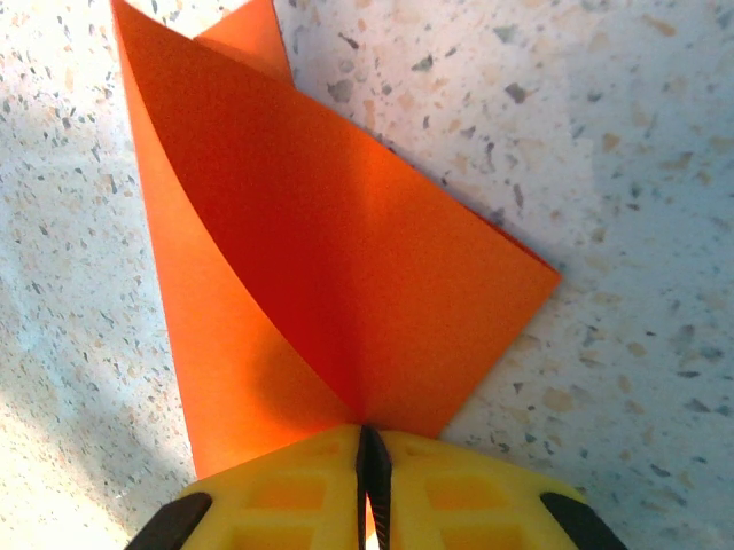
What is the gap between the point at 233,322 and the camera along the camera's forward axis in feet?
0.32

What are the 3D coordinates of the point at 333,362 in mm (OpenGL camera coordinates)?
(-7, -16, -86)

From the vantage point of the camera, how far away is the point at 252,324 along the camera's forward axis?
95 millimetres

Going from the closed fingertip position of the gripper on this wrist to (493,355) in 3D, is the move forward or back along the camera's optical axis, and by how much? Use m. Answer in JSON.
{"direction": "back", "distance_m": 0.022}

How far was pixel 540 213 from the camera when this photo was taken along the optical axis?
6.2 cm

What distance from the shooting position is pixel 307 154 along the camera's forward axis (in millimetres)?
74

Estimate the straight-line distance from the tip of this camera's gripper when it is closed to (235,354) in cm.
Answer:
3.7

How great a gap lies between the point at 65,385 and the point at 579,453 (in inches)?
6.80

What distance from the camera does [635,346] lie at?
6.1cm

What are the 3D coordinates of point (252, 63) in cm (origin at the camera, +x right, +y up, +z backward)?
(-2.0, 3.7, -7.7)

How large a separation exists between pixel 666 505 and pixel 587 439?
14 millimetres

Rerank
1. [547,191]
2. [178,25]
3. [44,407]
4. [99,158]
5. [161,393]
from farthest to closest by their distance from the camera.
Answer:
[44,407], [161,393], [99,158], [178,25], [547,191]

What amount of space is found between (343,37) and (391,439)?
68 millimetres

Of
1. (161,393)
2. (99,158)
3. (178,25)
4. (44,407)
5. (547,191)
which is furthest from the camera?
(44,407)

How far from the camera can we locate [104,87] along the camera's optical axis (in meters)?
0.10

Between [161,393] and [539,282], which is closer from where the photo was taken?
[539,282]

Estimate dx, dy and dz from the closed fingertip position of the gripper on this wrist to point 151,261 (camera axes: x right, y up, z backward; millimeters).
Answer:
(-55, 39, -18)

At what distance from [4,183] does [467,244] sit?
0.15m

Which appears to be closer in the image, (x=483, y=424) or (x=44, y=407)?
(x=483, y=424)

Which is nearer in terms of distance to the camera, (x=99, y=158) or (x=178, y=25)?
(x=178, y=25)

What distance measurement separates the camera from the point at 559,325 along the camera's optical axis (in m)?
0.07

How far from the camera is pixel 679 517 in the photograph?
65mm

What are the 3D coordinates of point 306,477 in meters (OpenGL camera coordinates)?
(-0.010, -0.030, -0.069)

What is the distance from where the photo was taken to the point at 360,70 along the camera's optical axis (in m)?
0.07

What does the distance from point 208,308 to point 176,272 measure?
12 mm

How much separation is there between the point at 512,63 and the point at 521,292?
31 mm

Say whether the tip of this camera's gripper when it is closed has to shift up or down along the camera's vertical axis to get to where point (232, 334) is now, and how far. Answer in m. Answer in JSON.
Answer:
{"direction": "up", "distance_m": 0.023}
